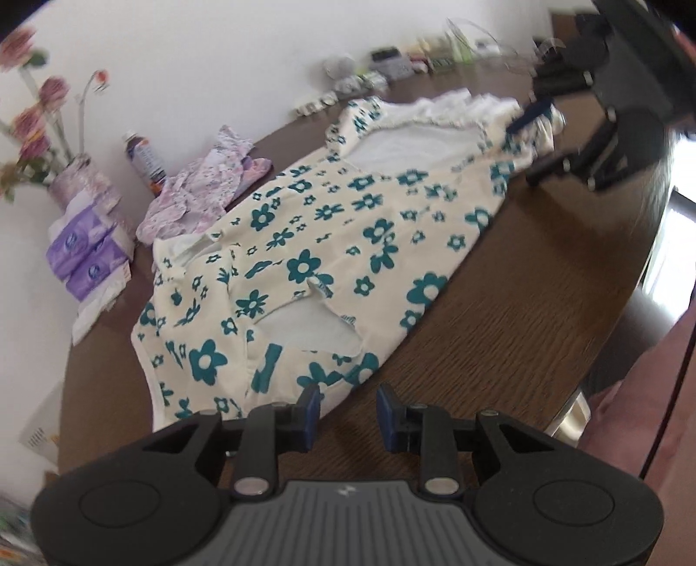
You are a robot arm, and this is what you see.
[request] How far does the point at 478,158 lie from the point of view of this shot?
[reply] 11.7 inches.
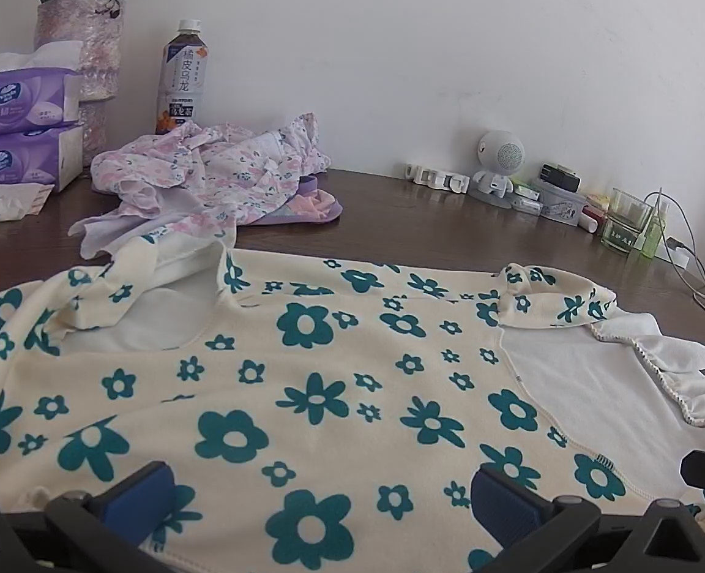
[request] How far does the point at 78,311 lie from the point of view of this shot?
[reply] 7.8 inches.
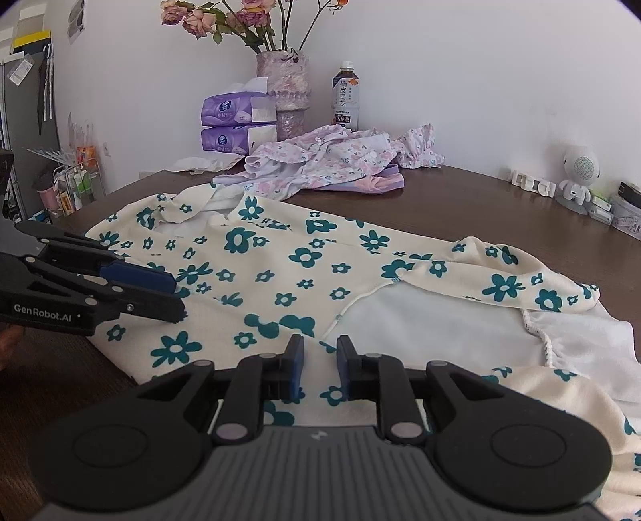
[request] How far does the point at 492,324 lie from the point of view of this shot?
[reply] 7.2 inches.
